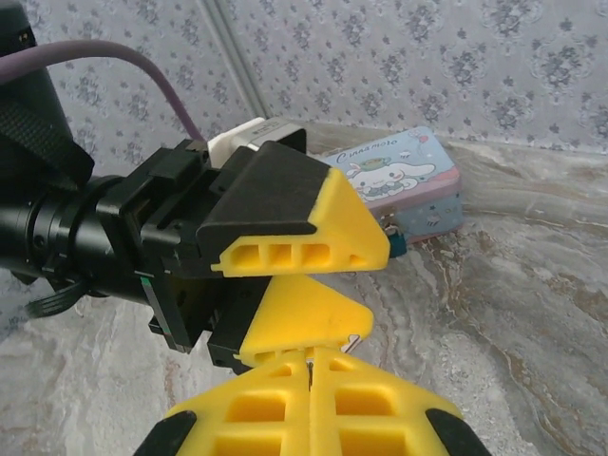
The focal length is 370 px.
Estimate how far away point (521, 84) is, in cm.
47.3
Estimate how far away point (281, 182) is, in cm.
13.4
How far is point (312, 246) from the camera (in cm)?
13.5
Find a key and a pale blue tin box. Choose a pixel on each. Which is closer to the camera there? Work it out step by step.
Key: pixel (353, 343), depth ≈ 17.2 cm
Pale blue tin box: pixel (404, 180), depth ≈ 41.7 cm
Comparison: 17.2 < 41.7
Answer: key
